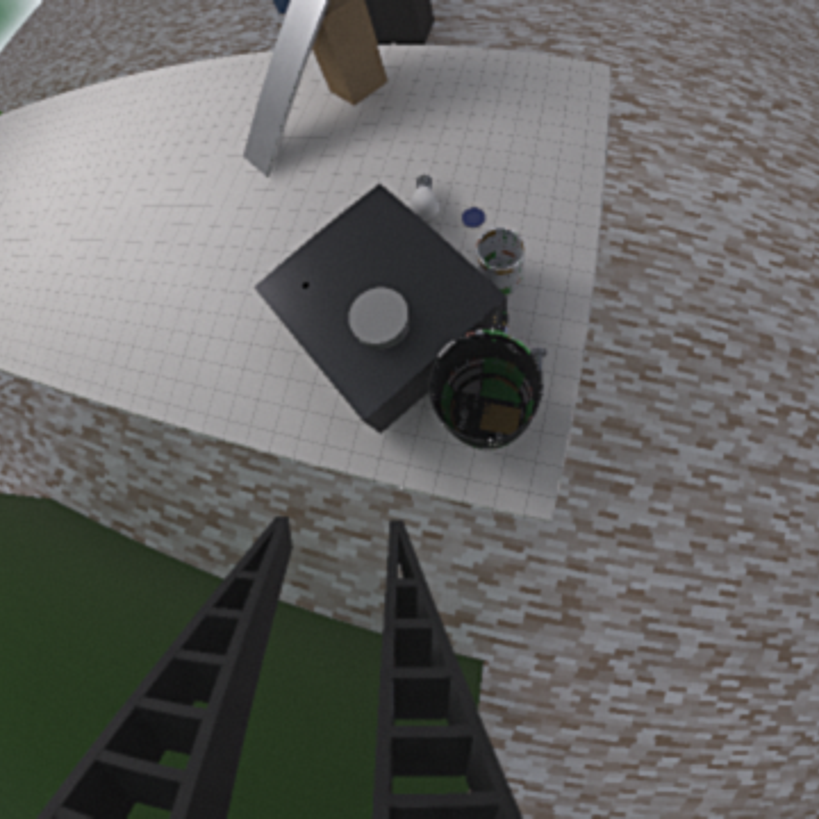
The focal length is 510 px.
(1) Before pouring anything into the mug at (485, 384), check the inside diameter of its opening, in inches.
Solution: About 3 inches.
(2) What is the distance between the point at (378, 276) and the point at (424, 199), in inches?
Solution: About 4 inches.
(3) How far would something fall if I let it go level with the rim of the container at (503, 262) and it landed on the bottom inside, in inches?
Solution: About 2 inches.
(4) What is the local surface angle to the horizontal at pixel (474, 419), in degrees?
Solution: About 0 deg.
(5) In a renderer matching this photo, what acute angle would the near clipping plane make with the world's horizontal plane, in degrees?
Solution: About 16 deg.
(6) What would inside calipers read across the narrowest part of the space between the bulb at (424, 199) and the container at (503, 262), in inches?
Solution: About 3 inches.
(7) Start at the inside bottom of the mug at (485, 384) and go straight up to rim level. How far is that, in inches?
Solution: About 4 inches.
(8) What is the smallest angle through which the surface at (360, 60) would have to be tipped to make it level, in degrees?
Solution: About 90 deg.
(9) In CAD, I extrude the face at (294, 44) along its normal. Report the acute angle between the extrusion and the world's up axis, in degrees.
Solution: About 46 deg.
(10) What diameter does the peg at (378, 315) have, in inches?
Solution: About 2 inches.
